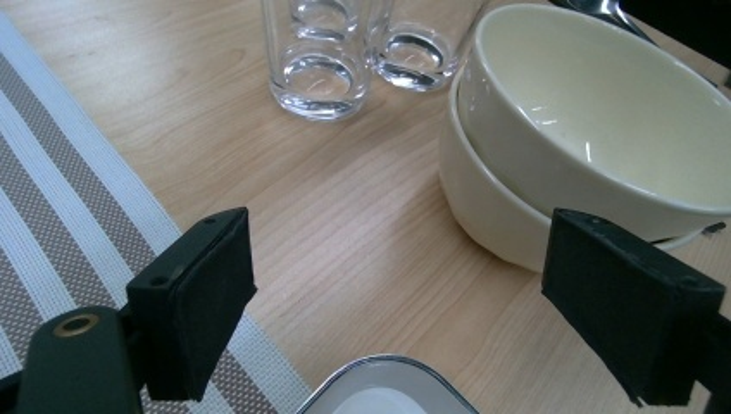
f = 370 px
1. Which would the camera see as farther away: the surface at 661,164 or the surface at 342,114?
The surface at 342,114.
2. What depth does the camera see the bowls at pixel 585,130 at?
About 20.2 centimeters.
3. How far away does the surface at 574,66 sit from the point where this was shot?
About 19.3 centimeters.
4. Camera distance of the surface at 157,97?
About 22.0 centimeters.
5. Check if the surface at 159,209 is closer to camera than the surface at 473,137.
Nope.
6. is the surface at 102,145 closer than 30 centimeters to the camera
Yep.
